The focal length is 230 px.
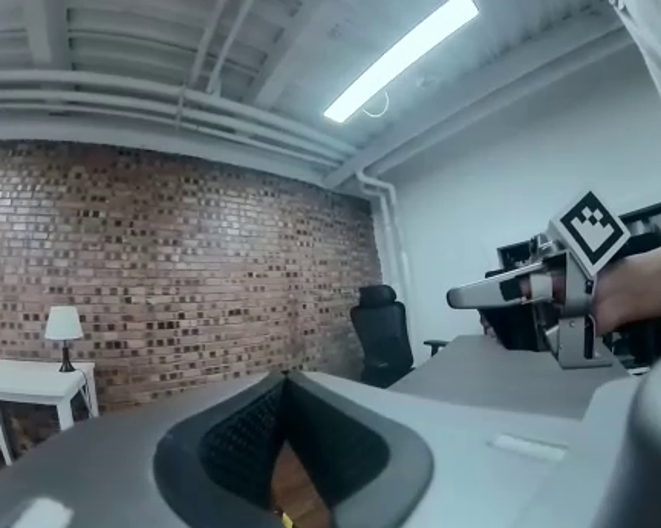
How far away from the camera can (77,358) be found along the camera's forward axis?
83.9 cm

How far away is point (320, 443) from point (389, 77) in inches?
69.49

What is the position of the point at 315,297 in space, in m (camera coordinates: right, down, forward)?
(-0.136, 0.327, 2.229)

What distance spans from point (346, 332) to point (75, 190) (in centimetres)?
270.9

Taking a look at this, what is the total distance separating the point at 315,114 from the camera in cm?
213.5

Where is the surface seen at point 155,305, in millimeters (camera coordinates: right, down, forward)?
(-1165, 295, 1262)

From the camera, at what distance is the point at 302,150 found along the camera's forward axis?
221.0 cm

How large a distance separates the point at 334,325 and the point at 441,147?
2235mm

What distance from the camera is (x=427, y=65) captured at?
62.23 inches

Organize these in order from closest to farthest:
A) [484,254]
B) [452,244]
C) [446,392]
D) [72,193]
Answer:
[446,392]
[72,193]
[484,254]
[452,244]

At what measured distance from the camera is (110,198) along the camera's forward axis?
3.682 ft

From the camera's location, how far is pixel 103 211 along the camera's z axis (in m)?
1.08

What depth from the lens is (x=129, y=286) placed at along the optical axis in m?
1.16

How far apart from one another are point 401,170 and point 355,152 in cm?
71.8

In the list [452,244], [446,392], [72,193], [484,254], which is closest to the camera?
[446,392]

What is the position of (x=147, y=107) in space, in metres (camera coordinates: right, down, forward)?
(-1.214, -1.108, 1.082)

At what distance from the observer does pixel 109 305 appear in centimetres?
104.7

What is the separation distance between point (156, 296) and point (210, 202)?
0.85 metres

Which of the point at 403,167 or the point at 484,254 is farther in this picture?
the point at 403,167

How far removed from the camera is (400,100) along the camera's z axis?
2.11 m

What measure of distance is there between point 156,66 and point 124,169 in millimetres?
893

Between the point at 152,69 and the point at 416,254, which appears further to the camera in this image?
the point at 416,254

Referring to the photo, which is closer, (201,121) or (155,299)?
(155,299)
